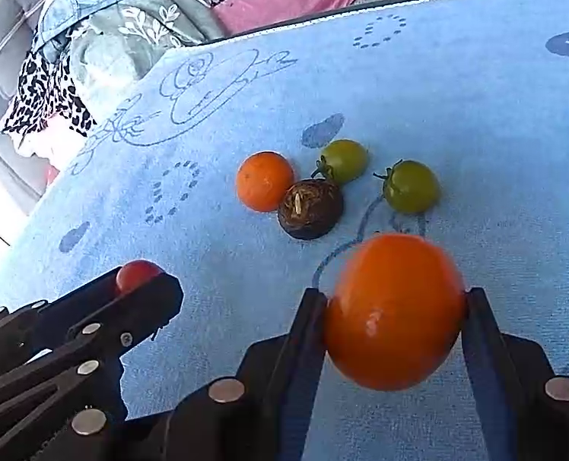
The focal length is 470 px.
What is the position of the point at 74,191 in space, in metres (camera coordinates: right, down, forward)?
(-0.219, -0.034, 0.449)

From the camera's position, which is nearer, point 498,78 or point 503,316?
point 503,316

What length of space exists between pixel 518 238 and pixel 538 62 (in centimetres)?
17.0

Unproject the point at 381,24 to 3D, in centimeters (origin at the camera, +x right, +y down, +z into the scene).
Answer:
(9.5, -21.5, 44.7)

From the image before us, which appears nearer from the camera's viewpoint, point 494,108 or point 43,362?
point 43,362

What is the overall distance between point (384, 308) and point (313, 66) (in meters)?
0.364

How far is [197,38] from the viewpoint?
1.051 metres

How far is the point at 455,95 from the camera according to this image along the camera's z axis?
0.314m

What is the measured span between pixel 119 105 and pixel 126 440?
1.803 feet

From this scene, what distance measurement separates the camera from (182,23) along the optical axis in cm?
104.6

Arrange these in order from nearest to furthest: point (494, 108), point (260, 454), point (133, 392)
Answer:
point (260, 454) < point (133, 392) < point (494, 108)

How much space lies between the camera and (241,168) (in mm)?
306

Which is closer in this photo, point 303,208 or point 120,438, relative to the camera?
point 120,438

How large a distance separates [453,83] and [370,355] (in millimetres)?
279

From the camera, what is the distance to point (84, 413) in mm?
77

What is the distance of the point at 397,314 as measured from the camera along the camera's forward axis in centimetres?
10.5

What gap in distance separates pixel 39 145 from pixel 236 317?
1.453m

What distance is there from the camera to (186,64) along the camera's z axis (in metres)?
0.571

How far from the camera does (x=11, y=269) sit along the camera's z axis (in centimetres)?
40.7

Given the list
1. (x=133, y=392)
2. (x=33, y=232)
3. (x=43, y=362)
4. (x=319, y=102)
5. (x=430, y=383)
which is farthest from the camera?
(x=33, y=232)

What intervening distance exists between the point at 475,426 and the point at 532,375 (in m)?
0.115

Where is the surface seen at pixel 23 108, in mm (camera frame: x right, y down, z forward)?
(-944, -387, 1428)

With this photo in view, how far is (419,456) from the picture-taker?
17.4 cm
